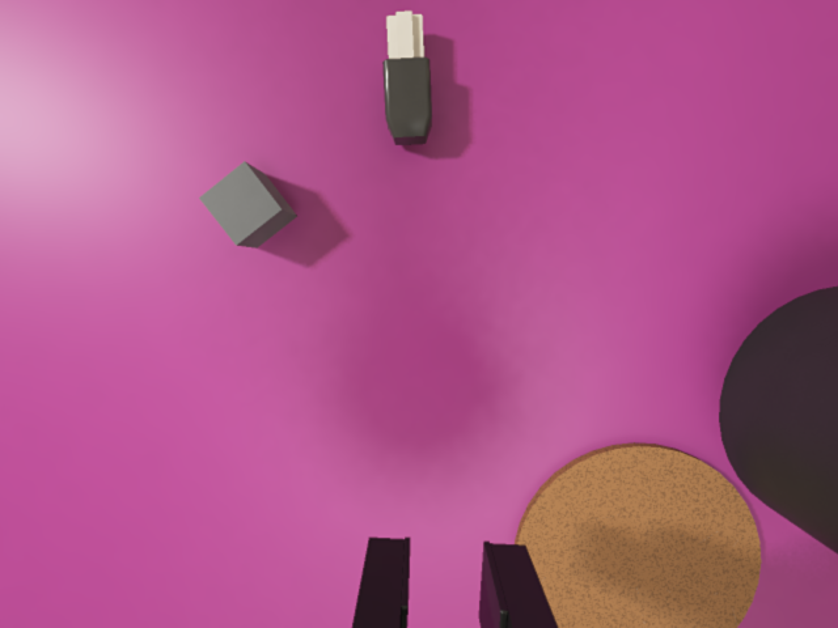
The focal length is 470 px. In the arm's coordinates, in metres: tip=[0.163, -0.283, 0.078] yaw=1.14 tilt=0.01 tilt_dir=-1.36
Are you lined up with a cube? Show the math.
Cube: pixel (248, 206)
Where the gripper would land: (437, 462)
Offset right in the picture ≈ -0.067 m
Offset up in the picture ≈ 0.090 m
Picture right, in the arm's axes = (cos(yaw), sin(yaw)) = (cos(1.14), sin(1.14)) = (0.418, 0.909)
Picture up, in the arm's axes = (-sin(yaw), cos(yaw)) = (-0.909, 0.418)
Move = offset right × picture right + offset up × picture up = -0.067 × (0.418, 0.909) + 0.090 × (-0.909, 0.418) = (-0.110, -0.023) m
New position = tip + move = (0.163, -0.283) + (-0.110, -0.023) = (0.053, -0.306) m
Distance to move = √((-0.110)² + (-0.023)²) = 0.112 m
Lined up (within 0.02 m)? 0.112 ≥ 0.02, so no
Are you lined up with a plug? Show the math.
Plug: pixel (407, 81)
Where the gripper would land: (437, 462)
Offset right in the picture ≈ -0.018 m
Offset up in the picture ≈ 0.133 m
Picture right, in the arm's axes = (cos(yaw), sin(yaw)) = (cos(1.14), sin(1.14)) = (0.418, 0.909)
Picture up, in the arm's axes = (-sin(yaw), cos(yaw)) = (-0.909, 0.418)
Move = offset right × picture right + offset up × picture up = -0.018 × (0.418, 0.909) + 0.133 × (-0.909, 0.418) = (-0.128, 0.039) m
New position = tip + move = (0.163, -0.283) + (-0.128, 0.039) = (0.035, -0.244) m
Distance to move = √((-0.128)² + 0.039²) = 0.134 m
Lined up (within 0.02 m)? 0.134 ≥ 0.02, so no
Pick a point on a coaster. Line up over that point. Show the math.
Coaster: pixel (642, 542)
Where the gripper would land: (437, 462)
Offset right in the picture ≈ 0.077 m
Offset up in the picture ≈ -0.025 m
Picture right, in the arm's axes = (cos(yaw), sin(yaw)) = (cos(1.14), sin(1.14)) = (0.418, 0.909)
Picture up, in the arm's axes = (-sin(yaw), cos(yaw)) = (-0.909, 0.418)
Move = offset right × picture right + offset up × picture up = 0.077 × (0.418, 0.909) + (-0.025) × (-0.909, 0.418) = (0.055, 0.060) m
New position = tip + move = (0.163, -0.283) + (0.055, 0.060) = (0.218, -0.223) m
Distance to move = √(0.055² + 0.060²) = 0.081 m
Lined up before moving (within 0.02 m)? 0.081 ≥ 0.02, so no
